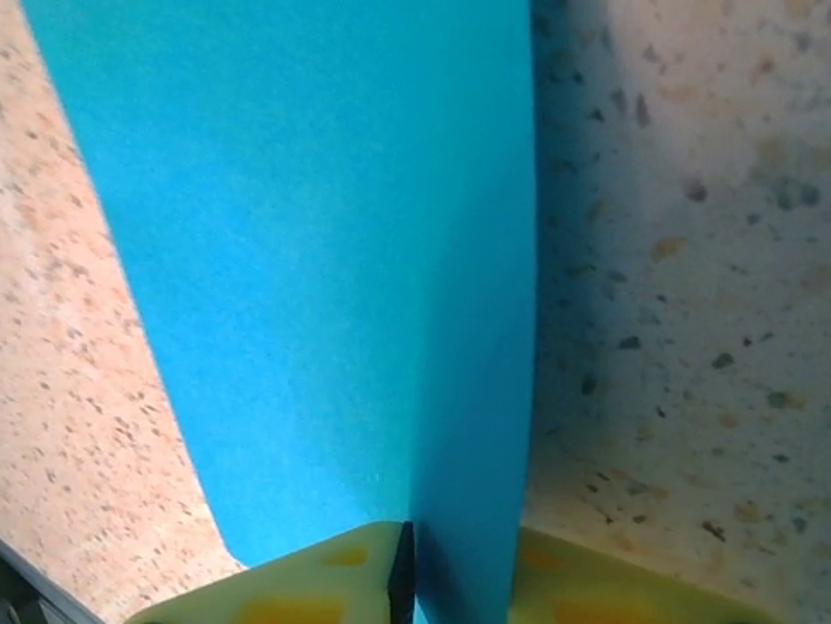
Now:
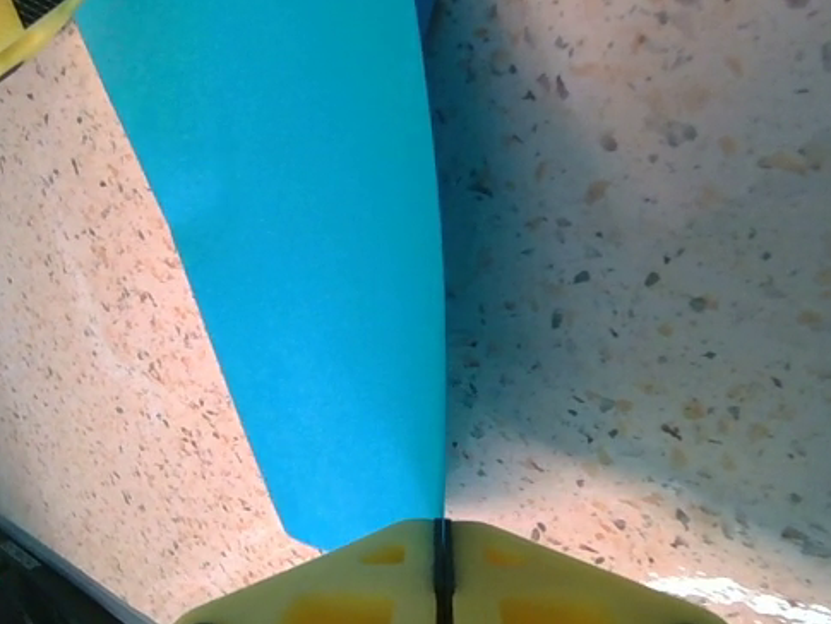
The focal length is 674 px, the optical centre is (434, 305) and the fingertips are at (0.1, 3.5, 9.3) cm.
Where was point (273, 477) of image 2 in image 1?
[211, 491]
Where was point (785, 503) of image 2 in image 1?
out of view
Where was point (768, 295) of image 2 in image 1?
out of view
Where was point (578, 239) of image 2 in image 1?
[632, 298]
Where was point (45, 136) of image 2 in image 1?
out of view
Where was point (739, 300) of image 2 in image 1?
out of view
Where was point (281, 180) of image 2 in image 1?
[253, 169]
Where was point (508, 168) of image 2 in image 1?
[552, 200]
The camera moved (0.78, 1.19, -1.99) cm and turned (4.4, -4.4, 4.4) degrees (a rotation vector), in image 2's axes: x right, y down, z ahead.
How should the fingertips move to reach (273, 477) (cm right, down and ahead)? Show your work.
Match in image 1: (211, 491)
Lens distortion: small
Corrected for the turn = (211, 491) rotated by (-4.4, 4.4, -4.4) degrees = (279, 558)
Disparity in y = 558 - 477 = 81 px
Pixels from centre = 558 - 305 = 253 px
Depth = (focal length * move down - pixels from centre * move ahead) / disparity = (674 * 1.19 - 253 * (-1.99)) / 81 = (802.06 - (-503.47)) / 81 = 1305.53 / 81 = 16.1 cm
Right of the camera = (x - centre x) * depth / focal length = (273 - 434) * 16.1 / 674 = -3.8 cm
Down from the camera = (y - centre y) * depth / focal length = (477 - 305) * 16.1 / 674 = 4.1 cm
Offset = (right, down, depth) - fingertips = (-3.8, 4.1, 16.1) - (0.1, 3.5, 9.3) = (-3.9, 0.6, 6.8) cm
If I closed now, would that point be between the fingertips? no
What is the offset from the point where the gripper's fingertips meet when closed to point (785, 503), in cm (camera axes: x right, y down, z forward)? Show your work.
Match in image 1: out of view, so can't triangulate
Depth by eye: about 8.7 cm
Right of the camera = (x - centre x) * depth / focal length = (785 - 434) * 8.7 / 674 = 4.5 cm
Down from the camera = (y - centre y) * depth / focal length = (503 - 305) * 8.7 / 674 = 2.6 cm
Offset = (right, down, depth) - fingertips = (4.5, 2.6, 8.7) - (0.1, 3.5, 9.3) = (4.4, -0.9, -0.6) cm
If I closed now, would that point be between the fingertips? maybe
